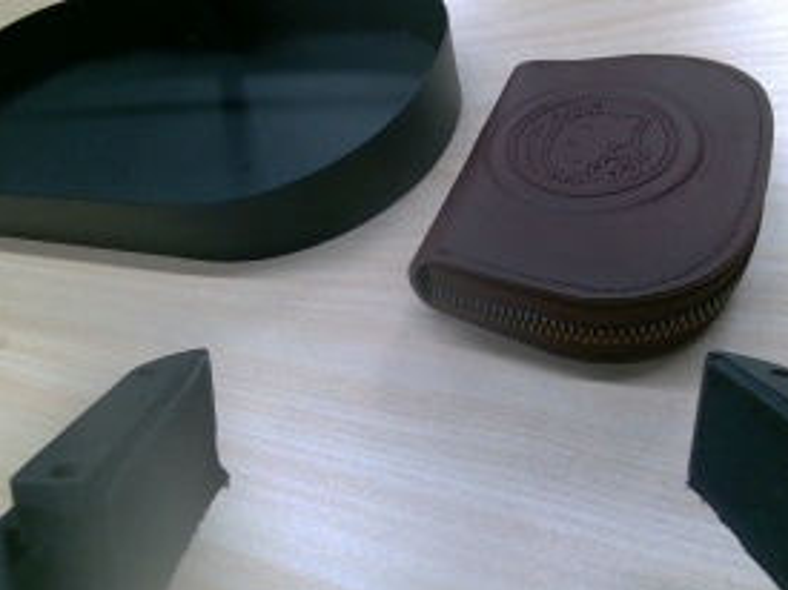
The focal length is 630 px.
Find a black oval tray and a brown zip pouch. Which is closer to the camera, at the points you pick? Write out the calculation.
Black oval tray: pixel (207, 130), depth ≈ 28.7 cm
Brown zip pouch: pixel (585, 250), depth ≈ 16.1 cm
Compare the depths: 16.1 < 28.7
Closer to the camera: brown zip pouch
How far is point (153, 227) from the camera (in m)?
0.229
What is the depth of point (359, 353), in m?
0.194
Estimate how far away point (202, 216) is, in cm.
21.5
